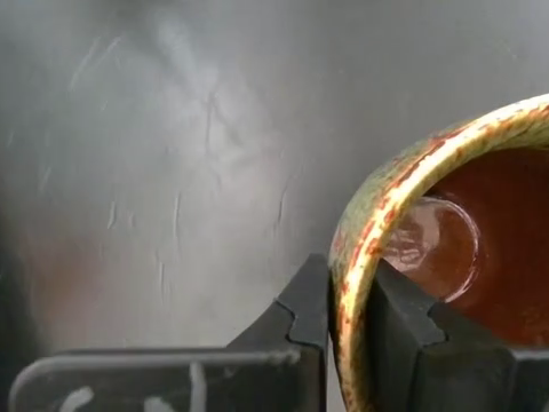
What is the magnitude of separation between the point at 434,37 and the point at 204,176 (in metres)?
0.155

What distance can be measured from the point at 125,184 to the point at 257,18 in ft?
0.402

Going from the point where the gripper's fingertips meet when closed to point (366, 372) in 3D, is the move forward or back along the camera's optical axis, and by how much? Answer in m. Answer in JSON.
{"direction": "back", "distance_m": 0.026}

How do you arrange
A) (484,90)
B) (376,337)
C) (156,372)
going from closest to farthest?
1. (156,372)
2. (376,337)
3. (484,90)

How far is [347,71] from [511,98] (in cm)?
9.5

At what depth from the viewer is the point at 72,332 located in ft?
0.716

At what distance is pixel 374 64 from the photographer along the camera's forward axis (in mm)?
209

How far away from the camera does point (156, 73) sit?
222 mm

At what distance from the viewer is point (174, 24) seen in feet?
0.732

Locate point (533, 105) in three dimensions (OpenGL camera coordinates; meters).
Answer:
(0.053, 0.020, -0.070)

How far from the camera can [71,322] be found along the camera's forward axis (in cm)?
21.9

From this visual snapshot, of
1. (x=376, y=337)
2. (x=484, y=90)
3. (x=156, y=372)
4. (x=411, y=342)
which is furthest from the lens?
(x=484, y=90)

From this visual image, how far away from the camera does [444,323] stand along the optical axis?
0.062 m

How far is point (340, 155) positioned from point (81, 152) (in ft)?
0.487

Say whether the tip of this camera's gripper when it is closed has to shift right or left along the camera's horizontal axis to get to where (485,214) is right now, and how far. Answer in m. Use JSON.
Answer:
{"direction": "right", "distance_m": 0.074}

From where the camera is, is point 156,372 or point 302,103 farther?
point 302,103

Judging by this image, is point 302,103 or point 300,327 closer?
point 300,327

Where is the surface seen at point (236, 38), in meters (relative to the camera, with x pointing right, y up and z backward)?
(-0.022, 0.097, -0.219)

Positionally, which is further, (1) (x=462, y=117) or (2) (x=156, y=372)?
(1) (x=462, y=117)

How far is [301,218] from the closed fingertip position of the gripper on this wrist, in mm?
101

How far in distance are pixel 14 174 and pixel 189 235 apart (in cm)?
10.8

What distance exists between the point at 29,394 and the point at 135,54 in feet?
0.727

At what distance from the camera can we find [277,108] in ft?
0.701

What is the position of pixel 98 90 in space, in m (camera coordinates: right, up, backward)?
(-0.101, 0.067, -0.225)

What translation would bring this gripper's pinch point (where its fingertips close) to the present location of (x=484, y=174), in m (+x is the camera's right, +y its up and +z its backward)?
(0.065, 0.033, -0.037)

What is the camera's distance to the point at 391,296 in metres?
0.074

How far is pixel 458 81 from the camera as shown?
20.2cm
